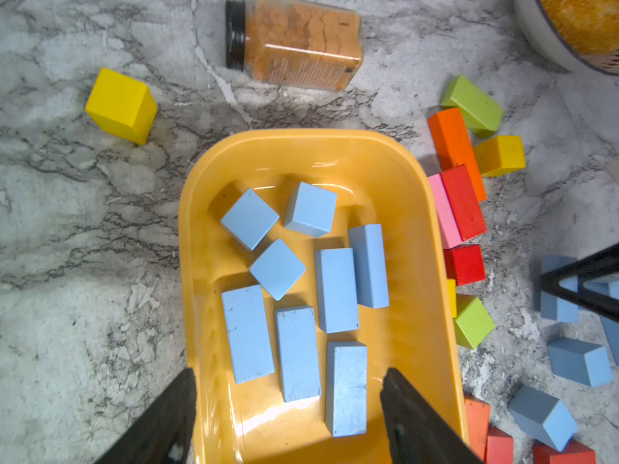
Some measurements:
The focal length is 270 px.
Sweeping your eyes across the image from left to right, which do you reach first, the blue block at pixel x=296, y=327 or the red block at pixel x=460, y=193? the blue block
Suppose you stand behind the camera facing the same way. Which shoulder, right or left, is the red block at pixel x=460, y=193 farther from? left
